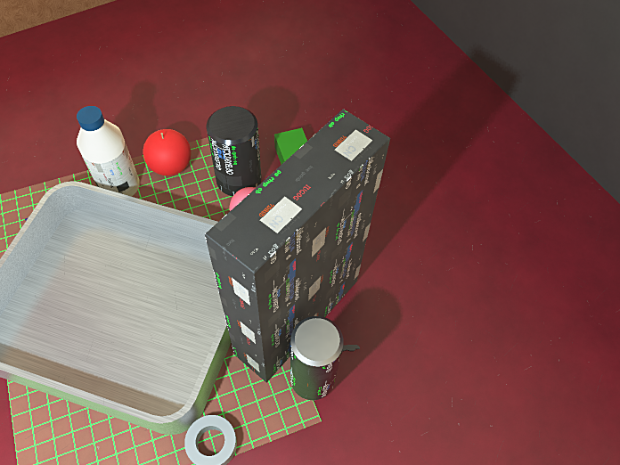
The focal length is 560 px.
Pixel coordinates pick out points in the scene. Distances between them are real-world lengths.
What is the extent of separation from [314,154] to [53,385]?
0.38 metres

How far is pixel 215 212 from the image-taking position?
795mm

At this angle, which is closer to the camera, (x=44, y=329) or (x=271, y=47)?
(x=44, y=329)

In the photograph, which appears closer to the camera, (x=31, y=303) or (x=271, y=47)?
(x=31, y=303)

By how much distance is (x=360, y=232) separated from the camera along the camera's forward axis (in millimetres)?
609

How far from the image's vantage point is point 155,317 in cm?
70.7

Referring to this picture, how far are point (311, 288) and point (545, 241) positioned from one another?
15.29 inches

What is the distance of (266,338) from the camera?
558 millimetres

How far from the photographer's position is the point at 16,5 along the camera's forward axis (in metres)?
0.94

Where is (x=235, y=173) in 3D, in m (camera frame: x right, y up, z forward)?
(-0.100, 0.080, 0.758)

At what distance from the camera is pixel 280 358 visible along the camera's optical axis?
2.144 feet

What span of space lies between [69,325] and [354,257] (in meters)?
0.36

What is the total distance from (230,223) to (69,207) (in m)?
0.42

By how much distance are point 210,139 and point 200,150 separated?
0.14 metres

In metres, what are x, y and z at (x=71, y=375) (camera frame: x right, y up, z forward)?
(-0.284, -0.170, 0.665)

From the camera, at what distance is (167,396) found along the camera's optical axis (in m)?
0.66

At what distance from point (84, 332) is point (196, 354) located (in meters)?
0.14

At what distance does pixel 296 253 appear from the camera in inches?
18.84

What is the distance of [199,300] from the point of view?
721 millimetres

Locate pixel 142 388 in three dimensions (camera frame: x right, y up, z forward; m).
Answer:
(-0.197, -0.184, 0.660)
